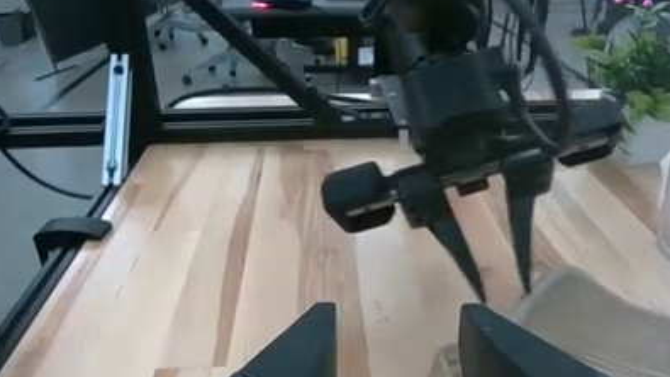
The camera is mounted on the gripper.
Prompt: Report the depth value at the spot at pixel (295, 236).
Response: The camera is 480 millimeters from the spot at pixel (295, 236).

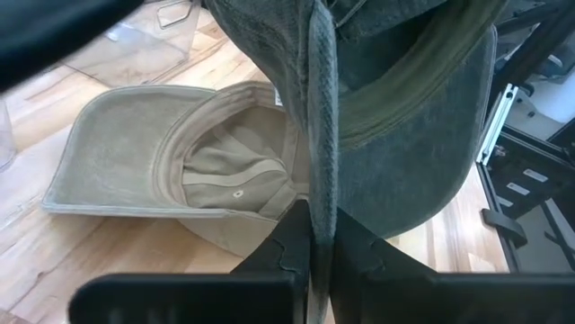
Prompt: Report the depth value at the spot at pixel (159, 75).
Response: The camera is 386 millimeters from the spot at pixel (159, 75).

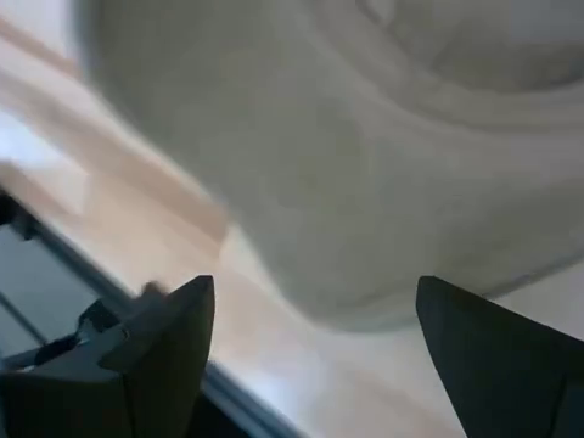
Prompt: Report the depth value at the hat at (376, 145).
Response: The camera is 148 millimeters from the hat at (376, 145).

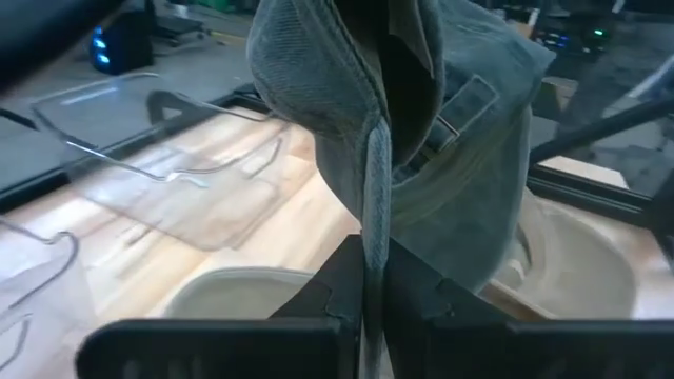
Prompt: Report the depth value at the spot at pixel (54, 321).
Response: The camera is 280 millimeters from the spot at pixel (54, 321).

